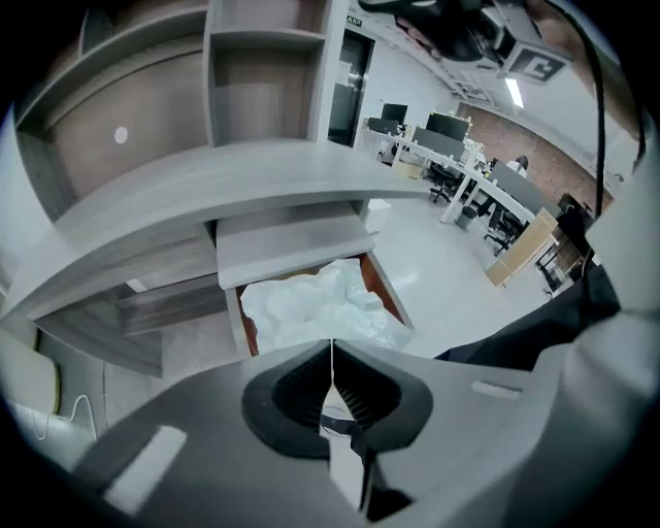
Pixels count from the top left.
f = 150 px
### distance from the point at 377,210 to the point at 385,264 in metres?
around 0.505 m

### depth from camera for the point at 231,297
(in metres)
around 0.150 m

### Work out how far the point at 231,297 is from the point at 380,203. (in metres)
around 1.455 m

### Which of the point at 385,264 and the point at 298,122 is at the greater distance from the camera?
the point at 385,264

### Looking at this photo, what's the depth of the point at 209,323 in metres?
around 0.508 m

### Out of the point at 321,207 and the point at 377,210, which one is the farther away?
the point at 377,210

